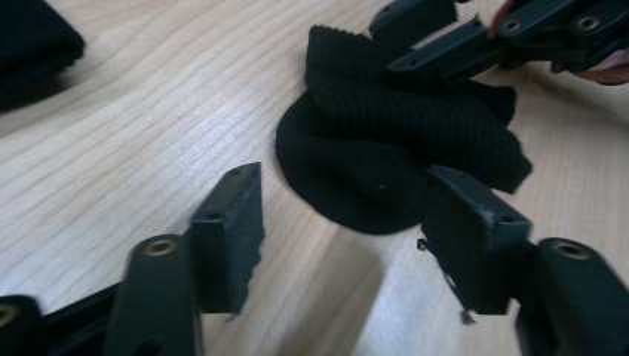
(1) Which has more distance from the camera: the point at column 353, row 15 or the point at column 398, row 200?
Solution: point at column 353, row 15
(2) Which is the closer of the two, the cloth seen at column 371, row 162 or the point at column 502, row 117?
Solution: cloth seen at column 371, row 162
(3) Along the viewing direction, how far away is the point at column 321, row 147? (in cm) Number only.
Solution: 11.8
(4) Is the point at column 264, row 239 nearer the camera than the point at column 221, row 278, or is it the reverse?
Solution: point at column 221, row 278
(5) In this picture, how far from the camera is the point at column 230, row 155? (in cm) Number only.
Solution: 12.1
